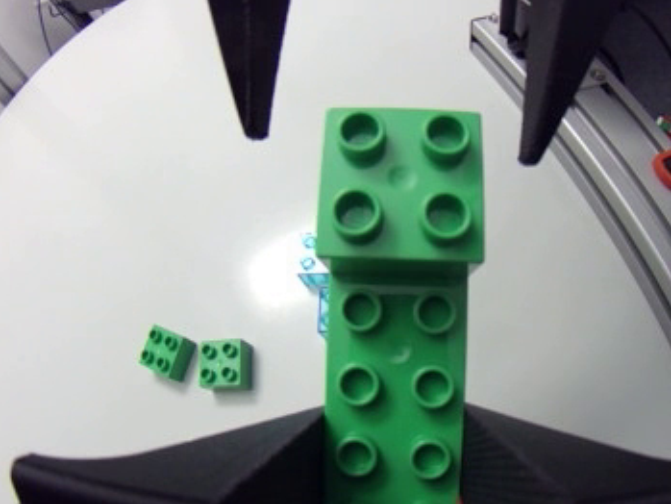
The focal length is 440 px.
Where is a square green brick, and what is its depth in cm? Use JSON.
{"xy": [402, 187], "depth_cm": 8.7}
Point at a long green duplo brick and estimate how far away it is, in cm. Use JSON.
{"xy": [393, 418], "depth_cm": 9.0}
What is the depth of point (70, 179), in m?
0.38
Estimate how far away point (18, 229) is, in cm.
37.5
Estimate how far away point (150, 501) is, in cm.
3.4
